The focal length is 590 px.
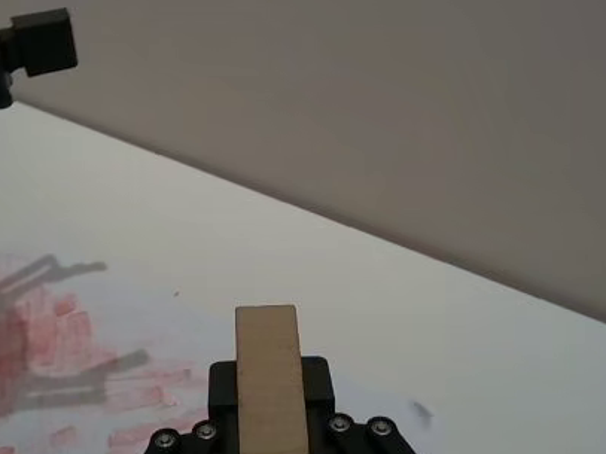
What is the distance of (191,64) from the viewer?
44.4 cm

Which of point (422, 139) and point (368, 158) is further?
point (368, 158)

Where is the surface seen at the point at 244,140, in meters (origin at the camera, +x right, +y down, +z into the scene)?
(-0.046, -0.068, 0.457)

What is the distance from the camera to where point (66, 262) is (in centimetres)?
37.2

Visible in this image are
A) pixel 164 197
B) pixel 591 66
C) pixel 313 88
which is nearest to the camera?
pixel 591 66

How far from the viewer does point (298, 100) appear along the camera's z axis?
1.348ft

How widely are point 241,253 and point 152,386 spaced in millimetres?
121

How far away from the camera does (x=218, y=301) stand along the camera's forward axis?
35.7 cm

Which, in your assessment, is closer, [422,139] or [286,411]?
[286,411]

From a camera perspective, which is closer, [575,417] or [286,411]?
[286,411]

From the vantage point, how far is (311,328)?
0.348 m

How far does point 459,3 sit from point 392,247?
167mm

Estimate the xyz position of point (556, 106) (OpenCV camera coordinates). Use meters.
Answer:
(0.135, -0.065, 0.326)

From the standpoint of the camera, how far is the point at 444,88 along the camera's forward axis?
1.156 feet

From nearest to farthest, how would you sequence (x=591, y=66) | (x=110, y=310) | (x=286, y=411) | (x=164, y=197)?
(x=286, y=411) → (x=591, y=66) → (x=110, y=310) → (x=164, y=197)

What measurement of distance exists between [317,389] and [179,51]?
35.4 centimetres

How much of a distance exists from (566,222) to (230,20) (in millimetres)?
254

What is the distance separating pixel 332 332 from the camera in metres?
0.346

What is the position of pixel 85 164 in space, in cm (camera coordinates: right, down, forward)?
(-18.0, -5.2, 47.1)

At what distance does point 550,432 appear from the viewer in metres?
0.304

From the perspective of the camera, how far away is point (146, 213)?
42.3 centimetres

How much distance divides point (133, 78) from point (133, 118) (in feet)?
0.134

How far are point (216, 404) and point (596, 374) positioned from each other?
0.870 feet
